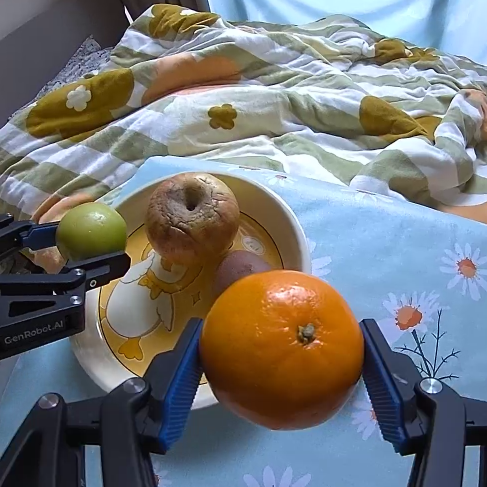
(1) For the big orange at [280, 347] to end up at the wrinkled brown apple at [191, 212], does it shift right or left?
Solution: Left
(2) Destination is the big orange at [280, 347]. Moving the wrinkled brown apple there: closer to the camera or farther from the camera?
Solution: Closer
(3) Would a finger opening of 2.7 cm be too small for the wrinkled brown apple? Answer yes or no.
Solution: Yes
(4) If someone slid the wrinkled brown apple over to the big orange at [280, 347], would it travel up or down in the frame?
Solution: Down
